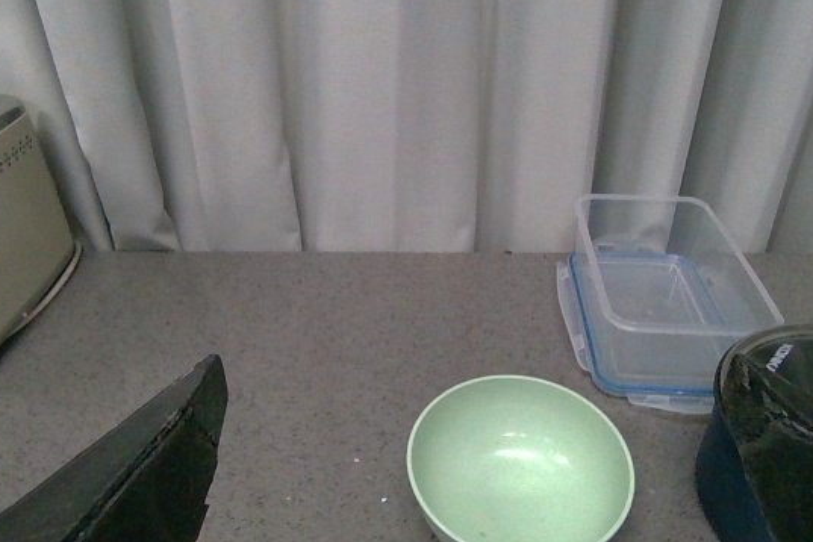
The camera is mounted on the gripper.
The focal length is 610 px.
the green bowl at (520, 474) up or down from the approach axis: Down
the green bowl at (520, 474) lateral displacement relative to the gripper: Right: 6.4 centimetres
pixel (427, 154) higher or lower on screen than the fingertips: Higher
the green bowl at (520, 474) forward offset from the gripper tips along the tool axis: 19.8 centimetres
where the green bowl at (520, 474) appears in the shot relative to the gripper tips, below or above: Below
